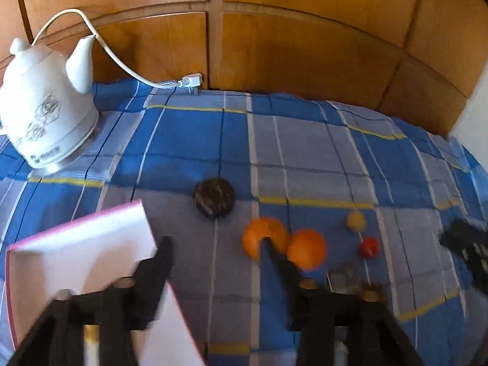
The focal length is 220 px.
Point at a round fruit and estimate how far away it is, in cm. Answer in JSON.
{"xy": [262, 227], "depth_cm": 18.4}
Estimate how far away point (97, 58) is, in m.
0.32
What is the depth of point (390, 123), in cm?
33.0
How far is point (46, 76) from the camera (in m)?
0.18
